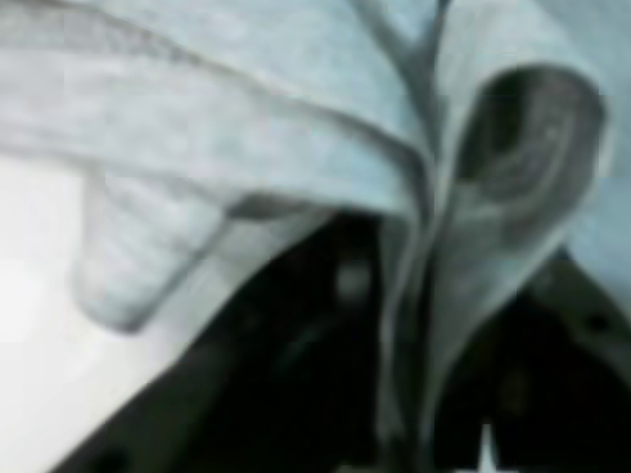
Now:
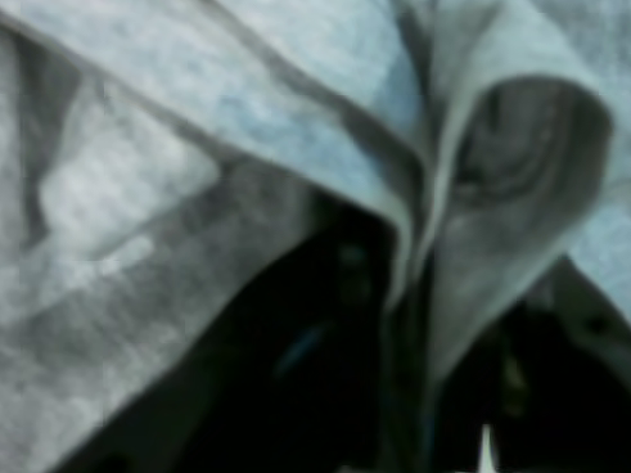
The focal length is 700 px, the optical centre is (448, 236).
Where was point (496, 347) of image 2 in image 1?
on the gripper
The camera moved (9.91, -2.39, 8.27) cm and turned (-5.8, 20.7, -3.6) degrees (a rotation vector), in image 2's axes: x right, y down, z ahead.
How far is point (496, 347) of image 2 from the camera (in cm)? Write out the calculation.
In image 1: it moves with the camera, so can't triangulate
Depth by eye ≈ 9.8 cm
